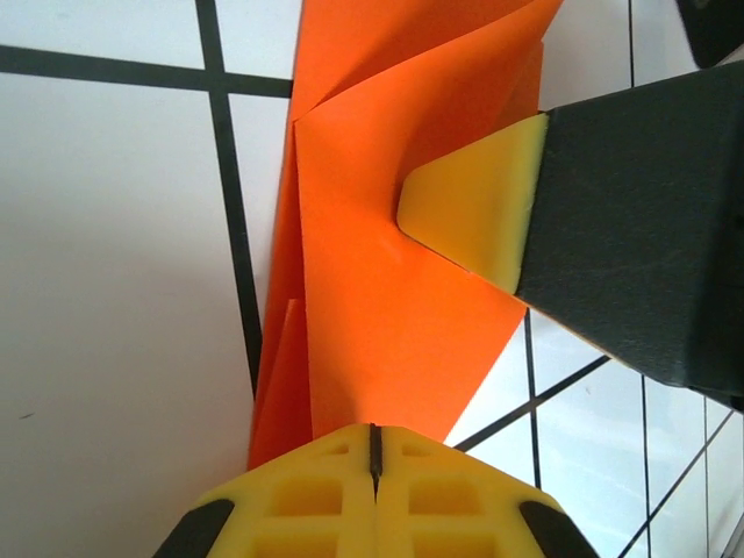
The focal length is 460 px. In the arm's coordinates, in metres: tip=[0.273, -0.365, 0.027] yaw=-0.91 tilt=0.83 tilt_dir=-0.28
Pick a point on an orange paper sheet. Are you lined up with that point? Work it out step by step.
Orange paper sheet: at (407, 80)
Where the gripper would land if it went straight down: (329, 429)
Error right in the image ≈ 0.021 m
Error up in the image ≈ 0.085 m
Image right, in the arm's axes = (cos(yaw), sin(yaw)) = (cos(-0.91), sin(-0.91)) = (0.614, -0.790)
Image up, in the arm's axes = (-sin(yaw), cos(yaw)) = (0.790, 0.614)
Move = error right · image right + error up · image up = 0.021 · (0.614, -0.790) + 0.085 · (0.790, 0.614) = (0.080, 0.036) m
Goal = tip + move = (0.273, -0.365) + (0.080, 0.036) = (0.353, -0.329) m
Length of the move = √(0.080² + 0.036²) = 0.088 m
Lined up (within 0.02 m)? 0.088 ≥ 0.02, so no
